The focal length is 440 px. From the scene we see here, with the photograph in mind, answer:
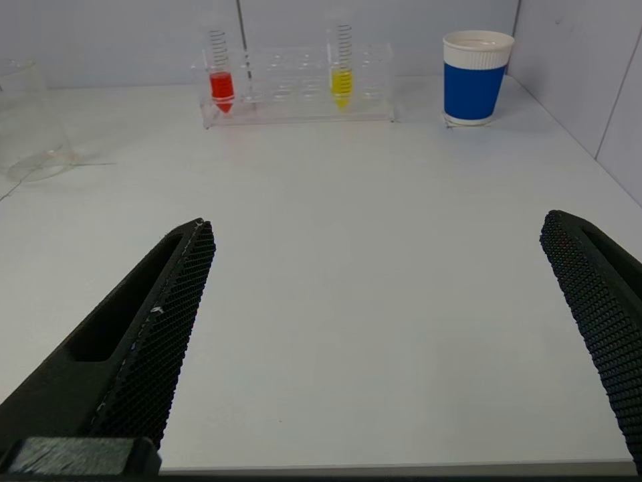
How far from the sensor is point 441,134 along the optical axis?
498 millimetres

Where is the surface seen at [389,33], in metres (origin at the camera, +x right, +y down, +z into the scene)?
(0.102, -0.305, 0.638)

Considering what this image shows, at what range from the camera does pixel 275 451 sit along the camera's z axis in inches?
8.60

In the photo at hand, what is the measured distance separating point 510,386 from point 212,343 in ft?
0.59

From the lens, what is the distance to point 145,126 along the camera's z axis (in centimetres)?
56.5

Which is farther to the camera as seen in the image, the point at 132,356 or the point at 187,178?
the point at 187,178

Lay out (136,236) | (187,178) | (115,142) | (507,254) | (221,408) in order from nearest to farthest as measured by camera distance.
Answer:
(221,408) → (507,254) → (136,236) → (187,178) → (115,142)

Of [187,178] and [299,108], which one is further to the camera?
[299,108]

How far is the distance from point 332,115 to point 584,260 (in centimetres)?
47.7

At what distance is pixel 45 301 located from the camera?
31.9 centimetres

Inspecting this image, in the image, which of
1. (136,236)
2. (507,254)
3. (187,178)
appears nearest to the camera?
(507,254)

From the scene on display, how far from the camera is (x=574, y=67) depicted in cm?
46.9

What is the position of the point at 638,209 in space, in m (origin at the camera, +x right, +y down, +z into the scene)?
(0.275, -0.027, 0.359)

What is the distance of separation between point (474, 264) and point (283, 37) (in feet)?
1.60

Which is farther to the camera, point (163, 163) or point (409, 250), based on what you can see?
point (163, 163)

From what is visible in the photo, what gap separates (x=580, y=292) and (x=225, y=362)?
8.37 inches

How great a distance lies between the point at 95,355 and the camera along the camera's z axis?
3.40 inches

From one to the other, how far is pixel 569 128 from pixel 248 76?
0.47 meters

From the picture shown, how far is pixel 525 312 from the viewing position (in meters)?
0.28

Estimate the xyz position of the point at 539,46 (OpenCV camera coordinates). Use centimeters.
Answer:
(28.6, -25.4, 55.4)

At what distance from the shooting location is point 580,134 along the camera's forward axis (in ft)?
1.51

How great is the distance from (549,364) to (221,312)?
8.22 inches

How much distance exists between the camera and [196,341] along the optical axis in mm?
280
